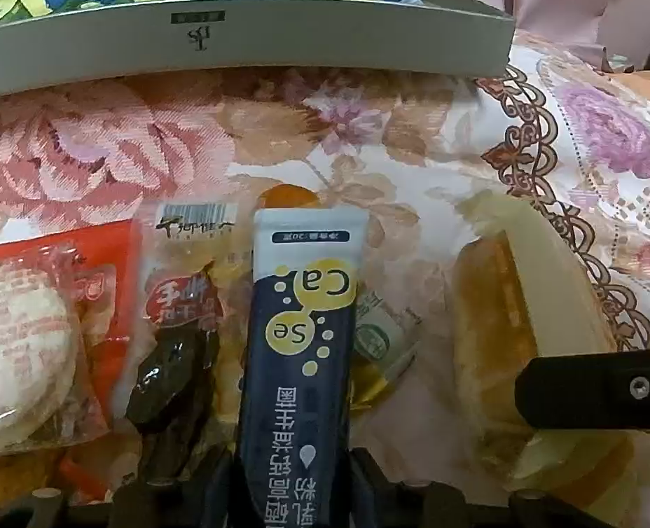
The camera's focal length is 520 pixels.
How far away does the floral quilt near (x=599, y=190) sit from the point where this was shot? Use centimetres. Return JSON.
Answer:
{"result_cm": 32.3}
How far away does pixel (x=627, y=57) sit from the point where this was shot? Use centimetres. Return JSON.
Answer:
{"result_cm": 74.3}
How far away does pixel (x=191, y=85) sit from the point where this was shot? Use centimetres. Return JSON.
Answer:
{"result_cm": 26.0}
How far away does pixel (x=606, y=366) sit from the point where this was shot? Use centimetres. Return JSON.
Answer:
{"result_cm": 11.9}
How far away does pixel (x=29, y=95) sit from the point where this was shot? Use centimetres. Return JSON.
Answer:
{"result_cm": 24.3}
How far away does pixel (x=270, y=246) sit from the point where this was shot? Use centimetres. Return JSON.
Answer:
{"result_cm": 14.9}
